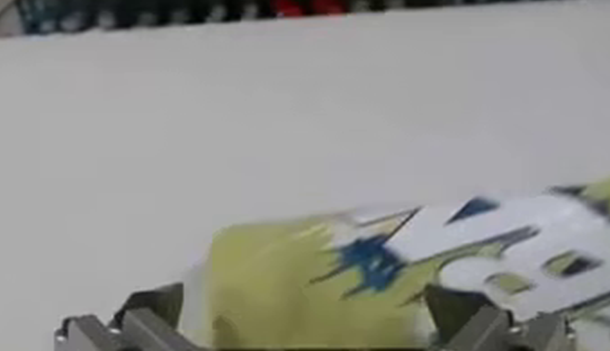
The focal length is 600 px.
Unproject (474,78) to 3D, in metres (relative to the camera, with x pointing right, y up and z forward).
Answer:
(0.128, 0.074, 0.458)

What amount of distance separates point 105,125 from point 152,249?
0.471 ft

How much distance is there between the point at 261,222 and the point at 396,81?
0.19 metres

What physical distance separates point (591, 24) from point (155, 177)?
0.41 meters

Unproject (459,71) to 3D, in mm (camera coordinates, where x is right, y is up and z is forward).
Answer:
(120, 81, 466)

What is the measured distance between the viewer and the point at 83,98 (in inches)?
17.68

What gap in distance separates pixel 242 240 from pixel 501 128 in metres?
0.20

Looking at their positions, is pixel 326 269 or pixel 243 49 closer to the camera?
pixel 326 269

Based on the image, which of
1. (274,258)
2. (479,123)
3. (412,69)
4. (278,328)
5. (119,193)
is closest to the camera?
(278,328)

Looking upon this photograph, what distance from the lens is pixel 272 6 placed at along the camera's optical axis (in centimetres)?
115.0

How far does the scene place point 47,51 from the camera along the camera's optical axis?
0.52 meters

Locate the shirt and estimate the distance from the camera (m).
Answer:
[540,279], 0.268 m

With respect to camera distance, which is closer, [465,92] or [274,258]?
[274,258]

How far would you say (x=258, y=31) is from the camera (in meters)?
0.54

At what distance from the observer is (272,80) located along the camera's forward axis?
46.5cm

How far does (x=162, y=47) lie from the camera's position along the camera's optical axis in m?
0.52

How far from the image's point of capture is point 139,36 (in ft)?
1.78

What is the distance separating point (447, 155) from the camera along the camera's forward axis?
37.5 cm
